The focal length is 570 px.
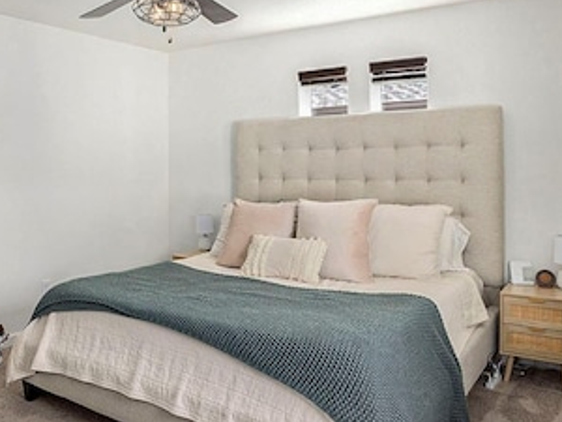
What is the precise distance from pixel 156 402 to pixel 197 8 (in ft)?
6.19

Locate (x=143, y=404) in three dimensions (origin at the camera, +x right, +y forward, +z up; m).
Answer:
(-0.66, 2.73, -0.91)

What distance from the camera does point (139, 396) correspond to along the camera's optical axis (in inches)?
105

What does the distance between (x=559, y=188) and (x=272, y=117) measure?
2.24 meters

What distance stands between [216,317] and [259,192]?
8.01 feet

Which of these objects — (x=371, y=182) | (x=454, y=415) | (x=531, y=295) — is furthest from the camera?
(x=371, y=182)

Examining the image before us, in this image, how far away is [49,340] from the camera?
305cm

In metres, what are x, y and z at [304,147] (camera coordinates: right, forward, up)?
(0.18, 4.71, 0.53)

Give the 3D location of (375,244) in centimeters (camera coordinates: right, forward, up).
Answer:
(61, 391, -21)

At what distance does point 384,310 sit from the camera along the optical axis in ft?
9.19

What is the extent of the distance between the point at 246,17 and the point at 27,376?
293 centimetres

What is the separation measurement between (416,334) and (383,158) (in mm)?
1938

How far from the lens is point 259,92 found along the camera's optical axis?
16.5ft

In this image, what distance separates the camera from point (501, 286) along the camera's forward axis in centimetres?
405

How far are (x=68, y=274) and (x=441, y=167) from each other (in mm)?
3073

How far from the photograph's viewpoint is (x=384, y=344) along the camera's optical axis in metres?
2.41

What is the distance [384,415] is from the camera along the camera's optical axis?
2.19m

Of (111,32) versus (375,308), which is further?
(111,32)

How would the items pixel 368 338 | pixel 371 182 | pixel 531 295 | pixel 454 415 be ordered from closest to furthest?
pixel 368 338
pixel 454 415
pixel 531 295
pixel 371 182

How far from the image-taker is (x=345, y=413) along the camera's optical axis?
217cm

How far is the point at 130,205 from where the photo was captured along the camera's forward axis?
5.23 meters

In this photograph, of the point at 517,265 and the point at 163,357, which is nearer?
the point at 163,357
